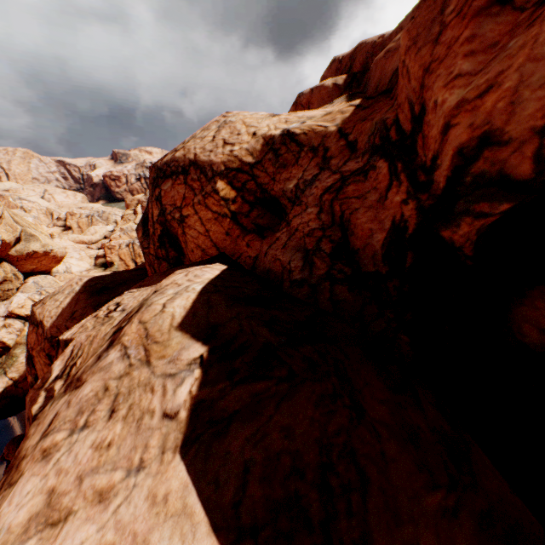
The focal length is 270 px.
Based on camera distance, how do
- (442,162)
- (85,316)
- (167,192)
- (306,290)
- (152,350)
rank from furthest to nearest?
(85,316) > (167,192) > (306,290) > (152,350) > (442,162)

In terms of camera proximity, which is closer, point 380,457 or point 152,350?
point 380,457

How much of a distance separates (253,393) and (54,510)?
3643 millimetres

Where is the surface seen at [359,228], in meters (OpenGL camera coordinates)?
(2.52, 1.27, -7.87)

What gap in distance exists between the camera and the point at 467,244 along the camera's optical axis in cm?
580

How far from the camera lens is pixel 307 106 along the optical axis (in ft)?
68.5

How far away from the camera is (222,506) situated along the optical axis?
3875 millimetres

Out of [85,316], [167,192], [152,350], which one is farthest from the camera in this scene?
[85,316]

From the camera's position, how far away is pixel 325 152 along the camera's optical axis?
9.31m

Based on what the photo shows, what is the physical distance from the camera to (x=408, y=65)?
604 centimetres

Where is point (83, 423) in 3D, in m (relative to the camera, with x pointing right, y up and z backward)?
(-3.87, -3.10, -5.59)

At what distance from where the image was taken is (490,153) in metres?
4.80

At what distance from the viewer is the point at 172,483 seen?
421 centimetres

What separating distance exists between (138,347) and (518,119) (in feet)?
29.0

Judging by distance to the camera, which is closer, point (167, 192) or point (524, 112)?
point (524, 112)

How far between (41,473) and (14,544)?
99 centimetres

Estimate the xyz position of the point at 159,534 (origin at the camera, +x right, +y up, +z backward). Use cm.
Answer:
(-155, -361, -375)

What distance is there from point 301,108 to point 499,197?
66.6 ft

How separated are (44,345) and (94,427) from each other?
16198 mm

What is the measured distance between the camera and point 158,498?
13.4 ft

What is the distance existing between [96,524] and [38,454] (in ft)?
7.91

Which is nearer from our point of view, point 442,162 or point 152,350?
point 442,162

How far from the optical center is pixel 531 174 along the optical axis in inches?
175
